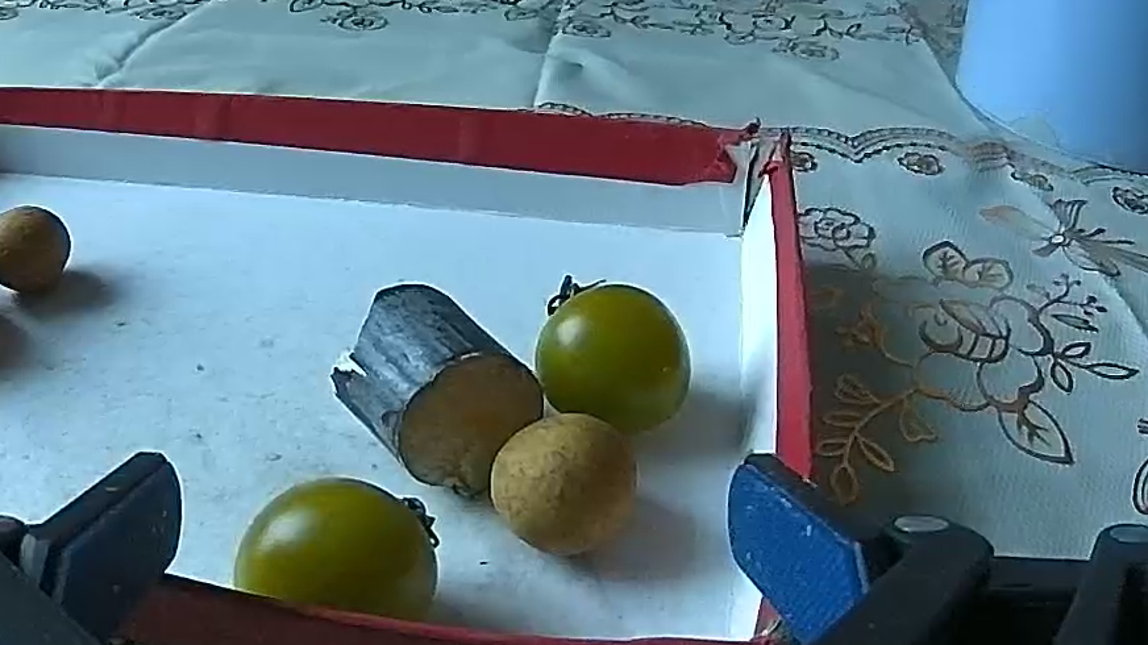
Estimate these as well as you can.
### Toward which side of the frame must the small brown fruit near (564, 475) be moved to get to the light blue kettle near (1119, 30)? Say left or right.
right

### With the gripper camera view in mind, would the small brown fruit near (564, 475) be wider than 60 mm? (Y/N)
N

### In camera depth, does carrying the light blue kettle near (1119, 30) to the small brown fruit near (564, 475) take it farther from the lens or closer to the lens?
closer

